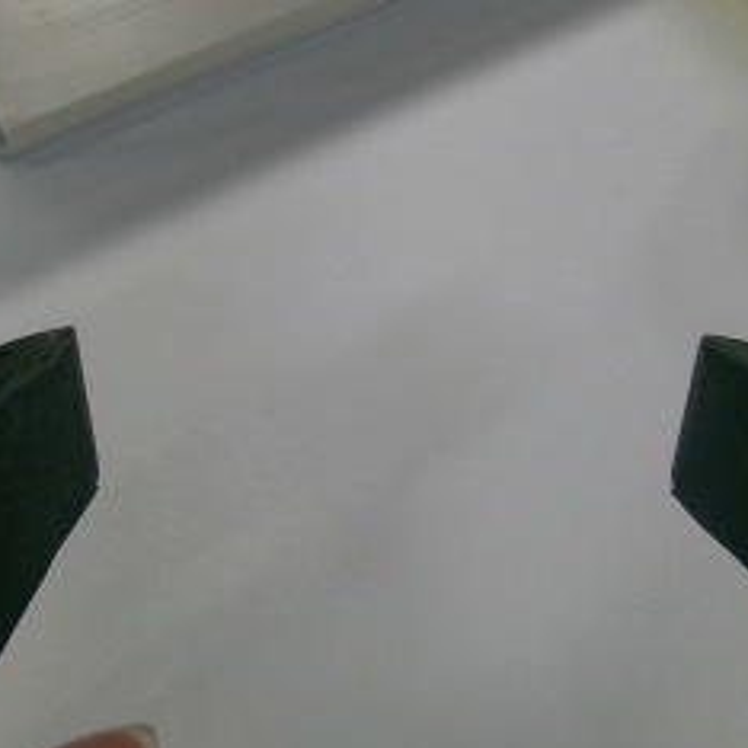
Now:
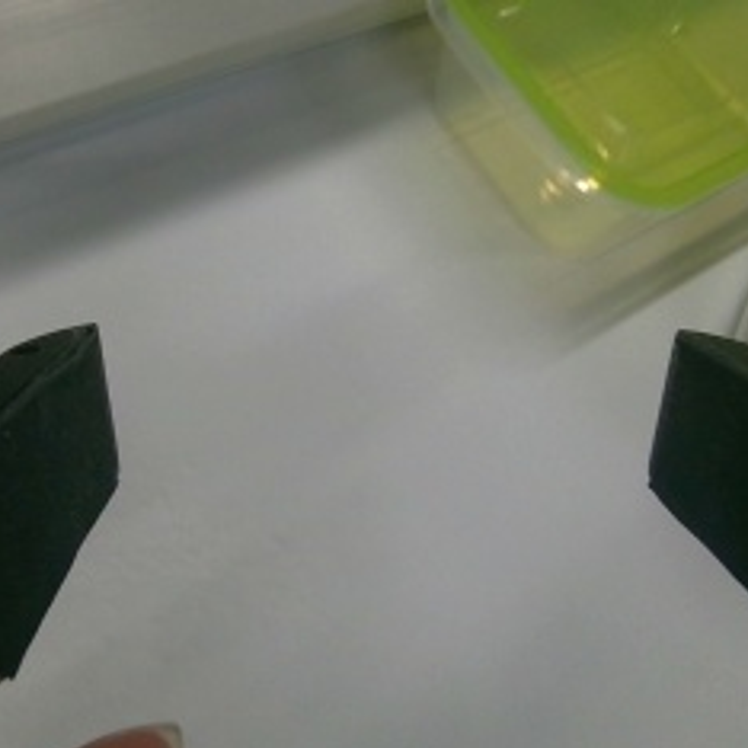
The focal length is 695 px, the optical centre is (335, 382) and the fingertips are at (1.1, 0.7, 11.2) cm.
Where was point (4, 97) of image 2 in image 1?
[79, 81]
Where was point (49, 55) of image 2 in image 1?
[119, 39]
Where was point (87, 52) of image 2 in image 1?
[154, 32]
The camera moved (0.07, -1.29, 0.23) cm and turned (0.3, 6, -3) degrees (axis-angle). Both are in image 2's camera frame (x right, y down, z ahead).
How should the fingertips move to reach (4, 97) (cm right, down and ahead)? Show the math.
Same point in image 1: (79, 81)
Lens distortion: small
Without the rotation = (79, 81) rotated by (-0.3, -6, 3) degrees = (11, 57)
Shift in y = 57 - 97 = -40 px
Pixels from centre = 57 - 382 = -325 px
Depth = (focal length * move down - pixels from centre * move ahead) / shift = (695 * (-1.29) - (-325) * 0.23) / (-40) = (-896.55 - (-74.75)) / (-40) = -821.8 / (-40) = 20.5 cm
Right of the camera = (x - centre x) * depth / focal length = (4 - 335) * 20.5 / 695 = -9.8 cm
Down from the camera = (y - centre y) * depth / focal length = (97 - 382) * 20.5 / 695 = -8.4 cm
Offset = (right, down, depth) - fingertips = (-9.8, -8.4, 20.5) - (1.1, 0.7, 11.2) = (-10.9, -9.1, 9.3) cm
Would the fingertips close on that exact spot? no
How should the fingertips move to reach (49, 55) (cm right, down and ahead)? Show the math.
Same point in image 1: (119, 39)
Lens distortion: small
Without the rotation = (119, 39) rotated by (-0.3, -6, 3) degrees = (56, 17)
Shift in y = 17 - 55 = -38 px
Pixels from centre = 17 - 382 = -365 px
Depth = (focal length * move down - pixels from centre * move ahead) / shift = (695 * (-1.29) - (-365) * 0.23) / (-38) = (-896.55 - (-83.95)) / (-38) = -812.6 / (-38) = 21.4 cm
Right of the camera: about -8.9 cm
Down from the camera: about -10.2 cm
Offset = (right, down, depth) - fingertips = (-8.9, -10.2, 21.4) - (1.1, 0.7, 11.2) = (-10.0, -10.9, 10.2) cm
Would the fingertips close on that exact spot? no
